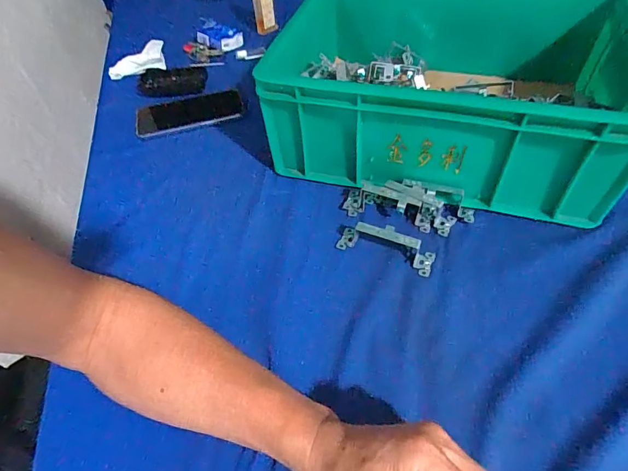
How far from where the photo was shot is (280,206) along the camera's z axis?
0.52m

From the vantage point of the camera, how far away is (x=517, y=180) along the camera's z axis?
44.6cm

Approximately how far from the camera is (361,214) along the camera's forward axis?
0.49 meters

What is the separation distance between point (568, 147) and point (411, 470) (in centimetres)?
33.0

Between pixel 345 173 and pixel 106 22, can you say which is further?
pixel 106 22

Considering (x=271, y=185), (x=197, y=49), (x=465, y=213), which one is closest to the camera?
(x=465, y=213)

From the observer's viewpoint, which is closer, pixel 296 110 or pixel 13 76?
pixel 296 110

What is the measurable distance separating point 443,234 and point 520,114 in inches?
5.80

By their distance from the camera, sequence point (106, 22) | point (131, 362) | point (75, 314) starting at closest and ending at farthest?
1. point (75, 314)
2. point (131, 362)
3. point (106, 22)

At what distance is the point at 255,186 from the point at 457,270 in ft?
0.91

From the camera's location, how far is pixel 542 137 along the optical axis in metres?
0.39

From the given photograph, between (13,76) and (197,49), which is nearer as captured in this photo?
(197,49)

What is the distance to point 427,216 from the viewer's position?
47.7cm

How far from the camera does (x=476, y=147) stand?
43.0 cm

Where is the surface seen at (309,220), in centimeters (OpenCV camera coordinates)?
(-0.6, -1.8, 50.1)

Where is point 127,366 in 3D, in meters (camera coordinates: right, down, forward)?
(-0.149, 0.104, 0.328)

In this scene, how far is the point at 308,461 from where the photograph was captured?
285 millimetres

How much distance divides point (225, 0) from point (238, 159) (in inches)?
20.48

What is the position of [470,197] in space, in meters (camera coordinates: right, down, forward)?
(0.185, -0.044, 0.486)

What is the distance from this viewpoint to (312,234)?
1.607 feet

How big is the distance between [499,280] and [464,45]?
419mm

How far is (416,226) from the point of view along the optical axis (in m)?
0.48

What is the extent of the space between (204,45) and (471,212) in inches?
21.60
